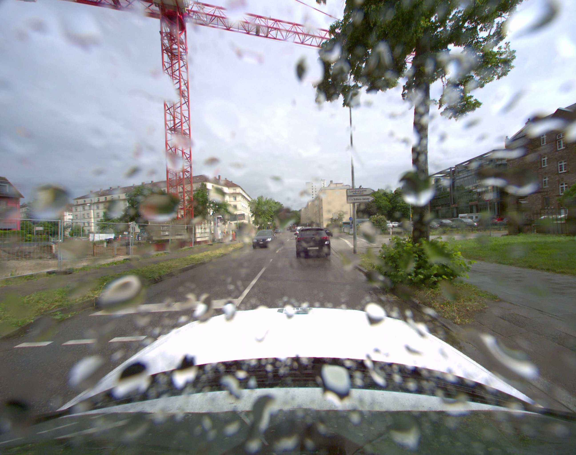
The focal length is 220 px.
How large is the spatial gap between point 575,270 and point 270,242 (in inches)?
611

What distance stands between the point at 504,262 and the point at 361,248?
6.95 m

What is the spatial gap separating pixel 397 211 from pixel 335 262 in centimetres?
7640

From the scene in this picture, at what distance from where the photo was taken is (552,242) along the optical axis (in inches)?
351

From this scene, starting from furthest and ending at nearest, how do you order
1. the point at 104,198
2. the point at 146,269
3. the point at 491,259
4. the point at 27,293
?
1. the point at 104,198
2. the point at 146,269
3. the point at 491,259
4. the point at 27,293

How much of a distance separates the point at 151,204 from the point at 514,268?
148ft

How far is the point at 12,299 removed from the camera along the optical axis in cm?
462

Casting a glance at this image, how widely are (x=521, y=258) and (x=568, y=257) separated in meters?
1.02

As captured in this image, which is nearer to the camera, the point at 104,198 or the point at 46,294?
the point at 46,294

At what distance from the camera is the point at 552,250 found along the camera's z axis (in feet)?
23.7

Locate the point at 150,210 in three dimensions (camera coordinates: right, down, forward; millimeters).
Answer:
(-24408, -2612, 37248)

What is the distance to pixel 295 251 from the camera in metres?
10.5

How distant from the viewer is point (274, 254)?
12522 millimetres

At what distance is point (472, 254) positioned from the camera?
26.8 ft

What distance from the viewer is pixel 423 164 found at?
16.4 ft

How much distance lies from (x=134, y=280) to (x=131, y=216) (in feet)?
133

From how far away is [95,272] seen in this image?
26.7 feet

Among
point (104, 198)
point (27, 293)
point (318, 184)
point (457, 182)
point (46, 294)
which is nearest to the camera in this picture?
point (46, 294)

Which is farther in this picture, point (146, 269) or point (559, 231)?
point (559, 231)

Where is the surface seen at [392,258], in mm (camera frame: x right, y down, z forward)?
(2486, 800, 5329)

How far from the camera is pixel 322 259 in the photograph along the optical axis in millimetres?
10357

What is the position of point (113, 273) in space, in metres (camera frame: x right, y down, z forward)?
(-6.23, 1.62, 7.53)

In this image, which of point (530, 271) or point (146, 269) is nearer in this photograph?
point (530, 271)
